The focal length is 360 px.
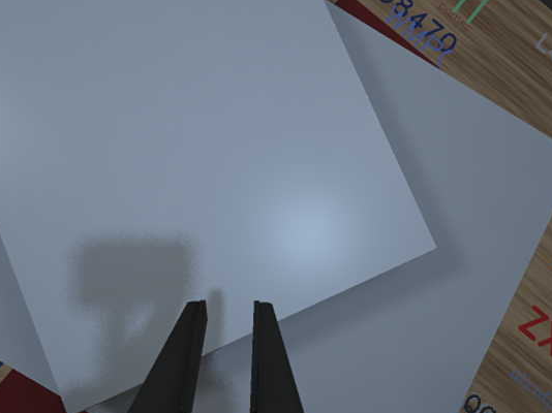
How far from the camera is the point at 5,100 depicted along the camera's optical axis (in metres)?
0.202

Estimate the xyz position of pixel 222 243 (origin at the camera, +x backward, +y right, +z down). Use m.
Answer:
(-0.206, -0.031, 0.021)

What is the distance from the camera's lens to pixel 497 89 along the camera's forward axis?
26.8 centimetres

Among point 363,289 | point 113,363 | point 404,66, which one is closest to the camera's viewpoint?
point 113,363

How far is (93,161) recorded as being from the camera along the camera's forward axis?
0.203 meters

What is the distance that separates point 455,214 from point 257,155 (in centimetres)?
14.5

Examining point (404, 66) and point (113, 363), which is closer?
point (113, 363)

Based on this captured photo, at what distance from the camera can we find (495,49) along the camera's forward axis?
0.891 ft

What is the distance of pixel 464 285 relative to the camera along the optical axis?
0.246 meters

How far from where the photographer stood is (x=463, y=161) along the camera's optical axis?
258mm

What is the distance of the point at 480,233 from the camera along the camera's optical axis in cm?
25.2

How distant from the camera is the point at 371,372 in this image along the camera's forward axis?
23.2cm

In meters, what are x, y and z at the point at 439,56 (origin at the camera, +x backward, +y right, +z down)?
(-0.266, 0.118, -0.109)

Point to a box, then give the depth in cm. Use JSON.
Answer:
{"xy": [167, 154], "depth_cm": 20.8}

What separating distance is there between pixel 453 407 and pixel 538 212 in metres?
0.147

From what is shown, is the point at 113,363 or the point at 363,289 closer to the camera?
the point at 113,363

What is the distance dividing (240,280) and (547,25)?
29.6 centimetres

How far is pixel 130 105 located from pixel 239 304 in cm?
13.2
